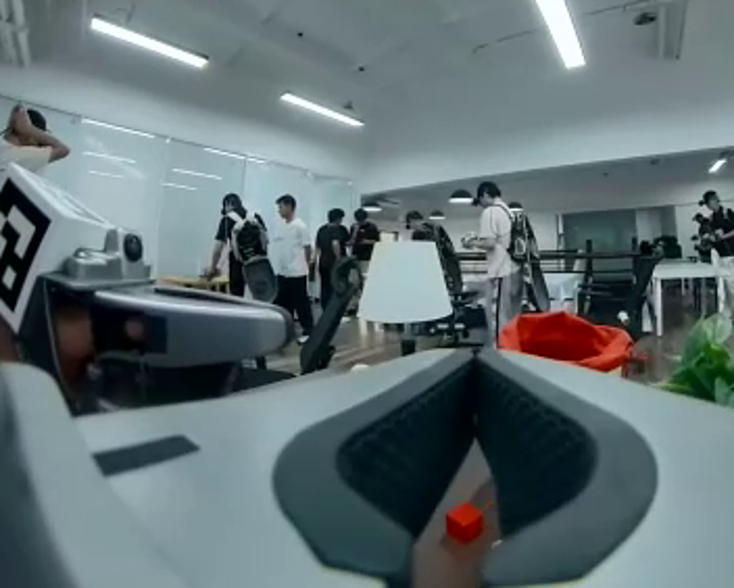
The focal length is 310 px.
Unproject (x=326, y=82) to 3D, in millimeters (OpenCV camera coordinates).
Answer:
(-823, -3106, 4240)

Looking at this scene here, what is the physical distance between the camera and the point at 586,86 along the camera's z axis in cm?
262.4

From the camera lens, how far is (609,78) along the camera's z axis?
237.7 cm

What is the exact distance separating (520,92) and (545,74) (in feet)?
1.465

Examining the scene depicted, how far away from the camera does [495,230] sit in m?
2.334

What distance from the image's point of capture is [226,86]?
4.020m

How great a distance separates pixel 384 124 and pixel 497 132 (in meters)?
2.317

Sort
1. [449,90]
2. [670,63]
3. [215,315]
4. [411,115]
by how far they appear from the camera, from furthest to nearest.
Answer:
[411,115] > [449,90] > [670,63] > [215,315]

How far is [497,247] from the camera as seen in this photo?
7.775 feet

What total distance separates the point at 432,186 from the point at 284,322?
4949mm

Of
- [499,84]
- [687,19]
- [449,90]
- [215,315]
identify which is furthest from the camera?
[449,90]

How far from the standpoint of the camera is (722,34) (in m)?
1.056

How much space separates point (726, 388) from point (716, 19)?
12.985 ft

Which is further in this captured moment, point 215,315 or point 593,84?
point 593,84

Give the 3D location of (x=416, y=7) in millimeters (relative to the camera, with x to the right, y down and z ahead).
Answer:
(293, -3067, 2519)

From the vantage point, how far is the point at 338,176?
17.779ft

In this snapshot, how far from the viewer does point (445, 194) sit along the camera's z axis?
17.156 feet

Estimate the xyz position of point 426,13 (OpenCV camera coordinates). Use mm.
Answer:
(430, -3076, 2590)

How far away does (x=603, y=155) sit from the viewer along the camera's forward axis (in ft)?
8.951

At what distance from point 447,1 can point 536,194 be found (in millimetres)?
3576

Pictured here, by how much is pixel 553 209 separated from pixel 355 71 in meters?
3.986

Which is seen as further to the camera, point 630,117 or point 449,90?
point 449,90
